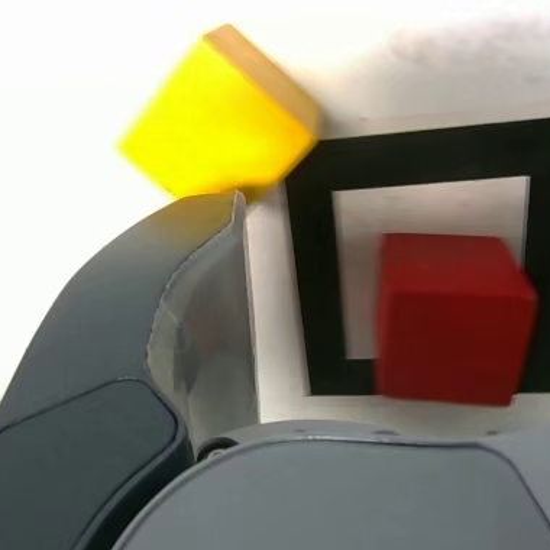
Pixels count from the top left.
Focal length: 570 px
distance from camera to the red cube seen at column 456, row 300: 0.160 meters
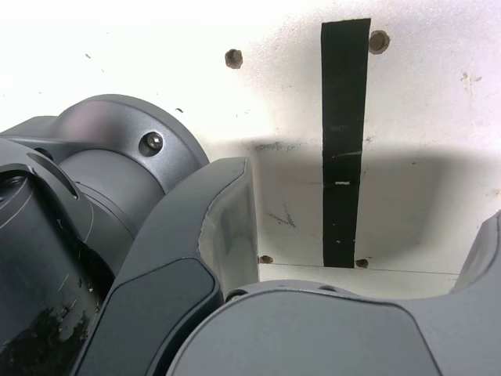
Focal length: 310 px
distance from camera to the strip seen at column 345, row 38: 0.130 meters
